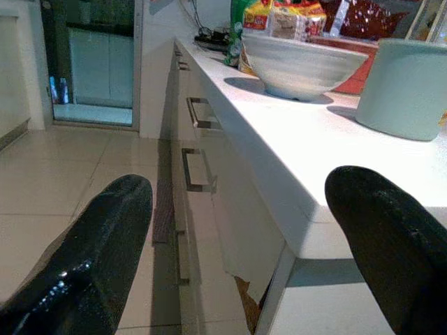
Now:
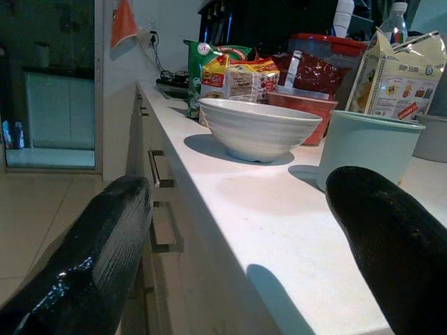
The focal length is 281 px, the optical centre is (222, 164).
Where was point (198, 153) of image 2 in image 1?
[238, 89]
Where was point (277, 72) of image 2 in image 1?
[324, 16]
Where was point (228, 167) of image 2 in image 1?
[267, 100]
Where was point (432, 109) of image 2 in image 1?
out of view
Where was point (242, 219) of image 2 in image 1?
[281, 132]
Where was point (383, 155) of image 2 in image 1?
[435, 83]
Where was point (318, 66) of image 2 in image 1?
[369, 10]
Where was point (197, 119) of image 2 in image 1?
[236, 67]
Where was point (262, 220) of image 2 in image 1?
[300, 134]
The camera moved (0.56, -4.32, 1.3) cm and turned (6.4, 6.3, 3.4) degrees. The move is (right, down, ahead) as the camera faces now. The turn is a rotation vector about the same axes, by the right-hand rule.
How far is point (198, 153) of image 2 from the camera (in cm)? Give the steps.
Same point in image 1: (238, 89)
Lens distortion: small
Without the rotation = (238, 89) rotated by (-6.4, -6.3, -3.4) degrees = (204, 122)
Disparity in y = 122 - 153 = -31 px
Pixels from centre = 122 - 164 = -42 px
Depth = (focal length * move down - pixels from centre * move ahead) / disparity = (281 * (-4.32) - (-42) * 1.3) / (-31) = (-1213.92 - (-54.6)) / (-31) = -1159.32 / (-31) = 37.4 cm
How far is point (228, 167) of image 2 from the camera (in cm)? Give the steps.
Same point in image 1: (267, 100)
Lens distortion: small
Without the rotation = (267, 100) rotated by (-6.4, -6.3, -3.4) degrees = (232, 131)
Disparity in y = 131 - 167 = -36 px
Pixels from centre = 131 - 164 = -33 px
Depth = (focal length * move down - pixels from centre * move ahead) / disparity = (281 * (-4.32) - (-33) * 1.3) / (-36) = (-1213.92 - (-42.9)) / (-36) = -1171.02 / (-36) = 32.5 cm
